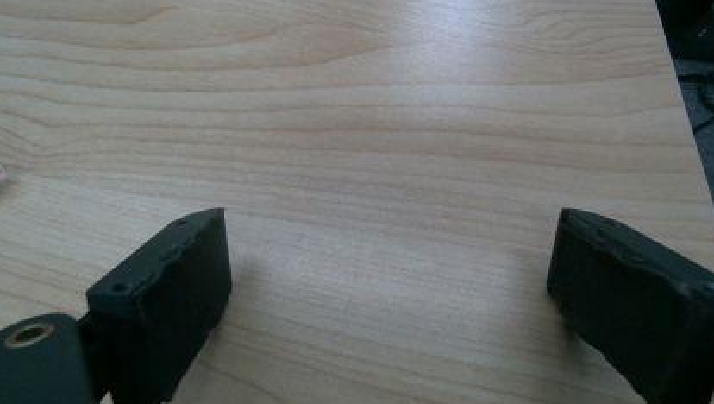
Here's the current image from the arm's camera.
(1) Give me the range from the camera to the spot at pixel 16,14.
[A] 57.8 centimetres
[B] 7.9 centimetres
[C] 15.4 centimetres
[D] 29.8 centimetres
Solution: [C]
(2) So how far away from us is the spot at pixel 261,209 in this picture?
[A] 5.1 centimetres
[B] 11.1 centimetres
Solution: [B]
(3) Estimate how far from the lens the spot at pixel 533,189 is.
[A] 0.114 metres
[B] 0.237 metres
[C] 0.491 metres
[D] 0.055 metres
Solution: [A]
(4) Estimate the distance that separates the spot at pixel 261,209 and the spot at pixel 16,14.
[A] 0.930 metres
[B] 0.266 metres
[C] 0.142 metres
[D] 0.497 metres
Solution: [C]
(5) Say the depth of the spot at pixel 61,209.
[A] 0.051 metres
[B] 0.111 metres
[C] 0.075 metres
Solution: [B]
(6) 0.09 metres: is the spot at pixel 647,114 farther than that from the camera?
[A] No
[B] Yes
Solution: [B]
